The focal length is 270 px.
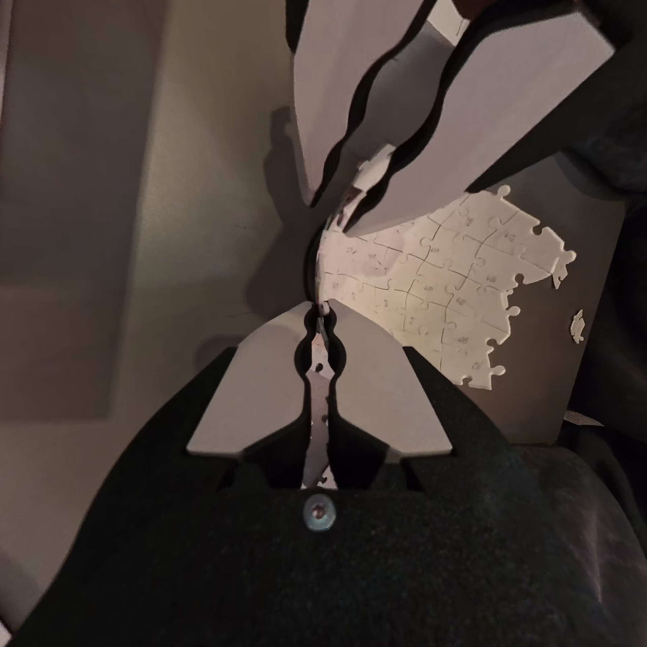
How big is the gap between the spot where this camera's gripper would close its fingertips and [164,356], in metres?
0.09

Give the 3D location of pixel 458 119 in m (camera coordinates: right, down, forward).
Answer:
(0.038, -0.058, 0.077)

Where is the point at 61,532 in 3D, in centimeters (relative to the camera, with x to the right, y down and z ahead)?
(-13.1, 10.4, 13.6)

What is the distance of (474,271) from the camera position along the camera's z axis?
0.17 meters

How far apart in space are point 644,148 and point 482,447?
398 millimetres

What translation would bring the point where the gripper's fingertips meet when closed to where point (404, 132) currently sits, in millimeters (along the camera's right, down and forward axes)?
(57, -121, 42)

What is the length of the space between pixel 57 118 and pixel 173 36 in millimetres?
63

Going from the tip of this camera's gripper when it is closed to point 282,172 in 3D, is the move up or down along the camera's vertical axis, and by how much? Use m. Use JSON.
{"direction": "up", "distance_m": 0.076}

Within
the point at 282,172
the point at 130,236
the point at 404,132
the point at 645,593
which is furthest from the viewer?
the point at 645,593

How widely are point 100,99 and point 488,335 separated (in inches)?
8.94

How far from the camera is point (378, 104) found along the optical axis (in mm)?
173

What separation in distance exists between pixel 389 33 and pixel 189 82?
0.11 meters

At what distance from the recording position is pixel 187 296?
5.66 inches

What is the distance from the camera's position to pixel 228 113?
0.453ft

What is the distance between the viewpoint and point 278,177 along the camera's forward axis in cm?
15.4

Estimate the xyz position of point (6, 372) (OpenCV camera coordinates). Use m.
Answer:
(-0.137, 0.021, 0.117)

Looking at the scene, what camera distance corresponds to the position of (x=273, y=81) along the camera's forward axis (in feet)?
0.47

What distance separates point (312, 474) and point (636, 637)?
10.27 inches

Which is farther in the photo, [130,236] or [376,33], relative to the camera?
[130,236]

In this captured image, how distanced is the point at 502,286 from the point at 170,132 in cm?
19.6

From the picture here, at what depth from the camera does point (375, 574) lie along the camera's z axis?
4.2cm

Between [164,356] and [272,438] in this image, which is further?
[164,356]

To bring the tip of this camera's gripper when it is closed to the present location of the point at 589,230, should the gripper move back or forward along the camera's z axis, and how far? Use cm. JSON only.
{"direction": "forward", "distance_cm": 17.0}

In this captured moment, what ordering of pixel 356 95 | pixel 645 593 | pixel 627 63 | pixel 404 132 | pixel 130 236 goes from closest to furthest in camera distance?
1. pixel 627 63
2. pixel 356 95
3. pixel 130 236
4. pixel 404 132
5. pixel 645 593

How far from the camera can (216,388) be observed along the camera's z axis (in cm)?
7.9

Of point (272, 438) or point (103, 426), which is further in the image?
point (103, 426)

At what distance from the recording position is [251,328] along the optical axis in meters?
0.16
